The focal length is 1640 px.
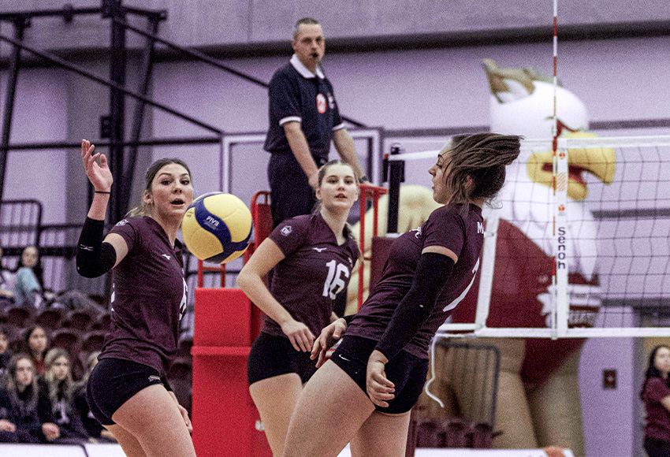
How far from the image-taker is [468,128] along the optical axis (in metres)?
21.5

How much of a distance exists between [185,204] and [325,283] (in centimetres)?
133

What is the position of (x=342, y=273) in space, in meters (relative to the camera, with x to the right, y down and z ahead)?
(0.03, 0.21, 7.51)

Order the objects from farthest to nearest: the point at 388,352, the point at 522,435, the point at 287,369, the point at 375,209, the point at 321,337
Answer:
the point at 522,435 → the point at 375,209 → the point at 287,369 → the point at 321,337 → the point at 388,352

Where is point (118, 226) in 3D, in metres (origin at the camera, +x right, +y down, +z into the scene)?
(-0.77, -0.01, 5.81)

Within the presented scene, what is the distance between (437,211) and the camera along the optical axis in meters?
4.96

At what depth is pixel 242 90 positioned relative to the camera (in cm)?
2341

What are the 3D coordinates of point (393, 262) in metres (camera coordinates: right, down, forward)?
(0.18, 0.11, 5.14)

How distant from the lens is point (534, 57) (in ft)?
70.8

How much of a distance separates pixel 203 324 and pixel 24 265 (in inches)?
400

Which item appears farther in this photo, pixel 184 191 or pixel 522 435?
pixel 522 435

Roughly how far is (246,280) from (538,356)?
8.73 m

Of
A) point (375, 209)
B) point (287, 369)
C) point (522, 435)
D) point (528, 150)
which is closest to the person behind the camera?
point (287, 369)

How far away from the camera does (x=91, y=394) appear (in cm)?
570

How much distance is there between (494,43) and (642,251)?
167 inches

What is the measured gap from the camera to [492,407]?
14906mm

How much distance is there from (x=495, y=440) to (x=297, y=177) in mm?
6543

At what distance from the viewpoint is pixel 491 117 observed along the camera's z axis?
17.1 m

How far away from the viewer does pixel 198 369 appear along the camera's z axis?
28.8 ft

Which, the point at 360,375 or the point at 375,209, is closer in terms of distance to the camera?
the point at 360,375

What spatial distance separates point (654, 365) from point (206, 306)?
5787mm

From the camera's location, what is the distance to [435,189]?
5223 mm

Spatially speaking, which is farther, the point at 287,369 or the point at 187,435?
the point at 287,369
